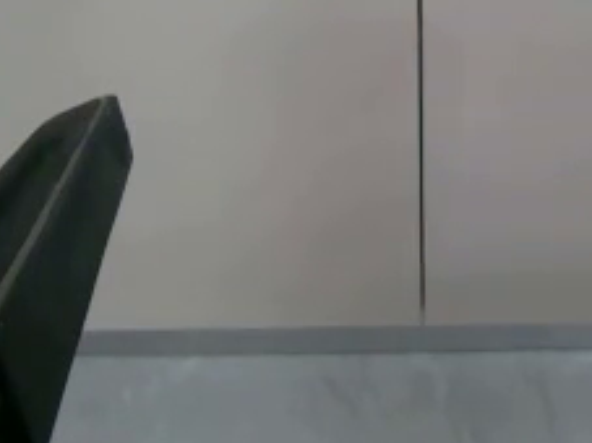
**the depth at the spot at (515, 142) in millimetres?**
The distance from the camera to the spot at (515, 142) comes out to 628 millimeters.

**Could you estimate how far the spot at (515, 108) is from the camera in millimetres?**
Looking through the camera, the spot at (515, 108) is about 604 millimeters away.

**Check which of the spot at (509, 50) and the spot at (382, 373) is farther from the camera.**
Between the spot at (509, 50) and the spot at (382, 373), the greater distance from the camera belongs to the spot at (382, 373).

